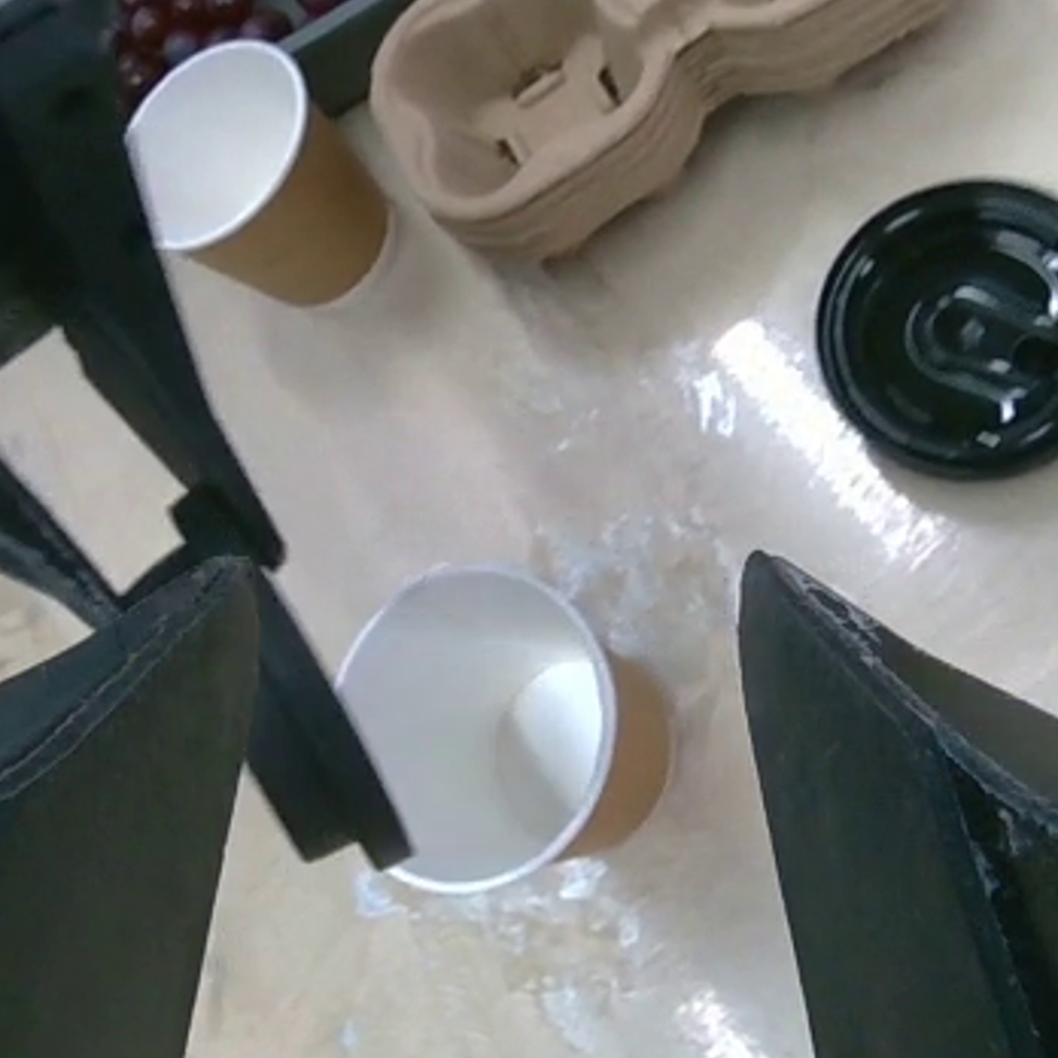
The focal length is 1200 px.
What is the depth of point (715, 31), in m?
0.382
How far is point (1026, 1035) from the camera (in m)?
0.068
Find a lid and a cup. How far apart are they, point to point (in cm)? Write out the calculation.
Lid: at (977, 311), depth ≈ 36.4 cm
Cup: at (253, 183), depth ≈ 45.1 cm
Offset across the image ≈ 24.5 cm
Depth offset = 45.1 - 36.4 = 8.7 cm
Distance = √(offset across the image² + depth offset²) = √(24.5² + 8.7²) = 26.0 cm
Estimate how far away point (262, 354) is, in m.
0.526
